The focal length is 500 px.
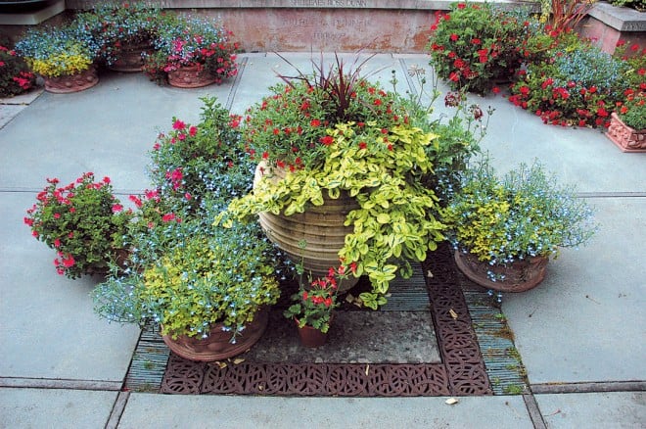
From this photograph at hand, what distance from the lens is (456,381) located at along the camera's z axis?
101 inches

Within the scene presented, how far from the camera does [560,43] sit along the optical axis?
18.0ft

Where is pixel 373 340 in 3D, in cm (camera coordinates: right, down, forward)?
(28, 70, 278)

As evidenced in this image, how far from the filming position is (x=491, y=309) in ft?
9.77

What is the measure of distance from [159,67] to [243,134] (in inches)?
114

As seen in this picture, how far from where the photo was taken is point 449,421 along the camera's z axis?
2.38m

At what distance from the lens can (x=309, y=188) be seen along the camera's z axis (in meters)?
2.45

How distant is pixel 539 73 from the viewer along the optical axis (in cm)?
508

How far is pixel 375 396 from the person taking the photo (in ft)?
8.18

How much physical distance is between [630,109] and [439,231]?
2.60 meters

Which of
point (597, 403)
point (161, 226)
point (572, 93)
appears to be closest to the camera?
point (597, 403)

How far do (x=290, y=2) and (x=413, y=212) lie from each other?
4.46m

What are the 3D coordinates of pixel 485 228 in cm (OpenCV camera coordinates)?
(94, 8, 288)

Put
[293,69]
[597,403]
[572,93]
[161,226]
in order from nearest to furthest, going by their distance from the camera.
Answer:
[597,403], [161,226], [572,93], [293,69]

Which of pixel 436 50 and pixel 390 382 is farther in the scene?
pixel 436 50

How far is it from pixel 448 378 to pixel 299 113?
1.62 metres

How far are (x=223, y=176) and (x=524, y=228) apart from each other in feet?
6.16

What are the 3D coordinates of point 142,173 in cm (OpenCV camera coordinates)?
(-150, -34, 414)

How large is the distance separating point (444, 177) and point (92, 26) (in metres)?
4.44

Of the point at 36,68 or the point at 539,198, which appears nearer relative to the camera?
the point at 539,198

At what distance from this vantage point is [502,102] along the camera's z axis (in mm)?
5324

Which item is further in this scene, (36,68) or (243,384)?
(36,68)

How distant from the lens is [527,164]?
4.28 meters
